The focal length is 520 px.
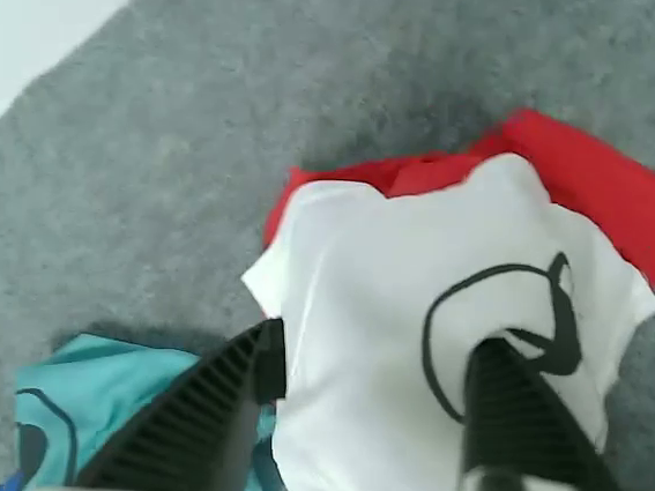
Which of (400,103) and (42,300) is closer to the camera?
(400,103)

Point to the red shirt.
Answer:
(594, 177)

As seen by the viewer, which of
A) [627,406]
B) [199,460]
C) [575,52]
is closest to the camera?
[199,460]

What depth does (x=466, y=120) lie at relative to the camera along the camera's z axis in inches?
12.17

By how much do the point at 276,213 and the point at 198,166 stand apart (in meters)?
0.068

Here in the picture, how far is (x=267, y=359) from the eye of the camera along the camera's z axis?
12.1cm

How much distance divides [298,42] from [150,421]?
0.301 meters

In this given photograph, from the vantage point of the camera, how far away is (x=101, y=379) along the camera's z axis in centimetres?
31.2

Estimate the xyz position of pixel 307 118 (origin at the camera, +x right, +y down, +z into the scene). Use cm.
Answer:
(-1.3, -8.2, 33.6)

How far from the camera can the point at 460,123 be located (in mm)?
310

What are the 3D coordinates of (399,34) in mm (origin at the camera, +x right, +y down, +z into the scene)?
(44, -132, 327)

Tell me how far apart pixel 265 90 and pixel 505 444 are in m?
0.300

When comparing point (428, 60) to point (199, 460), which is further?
point (428, 60)

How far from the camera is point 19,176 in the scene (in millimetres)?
393

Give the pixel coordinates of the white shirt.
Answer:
(376, 246)

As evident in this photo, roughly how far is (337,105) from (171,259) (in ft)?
0.491

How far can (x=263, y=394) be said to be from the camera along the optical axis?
4.78 inches

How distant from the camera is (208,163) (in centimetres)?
35.1

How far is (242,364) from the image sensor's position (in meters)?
0.115

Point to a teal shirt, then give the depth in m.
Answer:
[86, 396], 0.308 m
